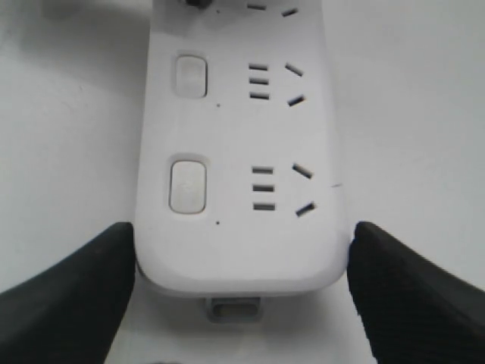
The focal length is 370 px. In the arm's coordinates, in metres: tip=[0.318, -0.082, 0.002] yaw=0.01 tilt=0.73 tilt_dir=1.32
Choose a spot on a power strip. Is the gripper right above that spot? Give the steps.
Power strip: at (242, 251)
Where the gripper would land: (246, 264)
Offset right in the image ≈ -0.005 m
Offset up in the image ≈ 0.003 m
Image right, in the arm's axes = (cos(yaw), sin(yaw)) = (cos(0.01), sin(0.01)) = (1.000, 0.010)
Image up, in the arm's axes = (-sin(yaw), cos(yaw)) = (-0.010, 1.000)
Move = offset right * image right + offset up * image up = -0.005 * (1.000, 0.010) + 0.003 * (-0.010, 1.000) = (-0.005, 0.003) m
New position = tip + move = (0.318, -0.082) + (-0.005, 0.003) = (0.313, -0.079) m
Length of the move = sqrt((-0.005)^2 + 0.003^2) = 0.006 m
Lined up (within 0.02 m)? 0.006 < 0.02, so yes
